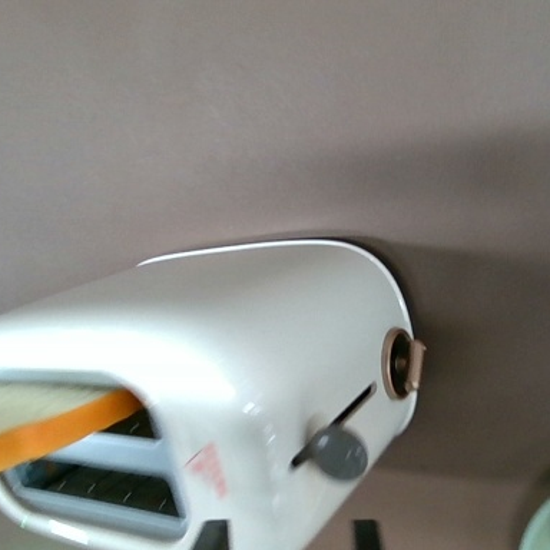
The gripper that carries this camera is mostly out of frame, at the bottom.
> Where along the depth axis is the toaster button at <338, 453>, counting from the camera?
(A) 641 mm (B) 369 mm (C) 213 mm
C
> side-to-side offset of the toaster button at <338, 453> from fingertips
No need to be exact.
right by 13 mm
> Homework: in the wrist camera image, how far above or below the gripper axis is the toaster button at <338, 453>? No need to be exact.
up by 4 mm
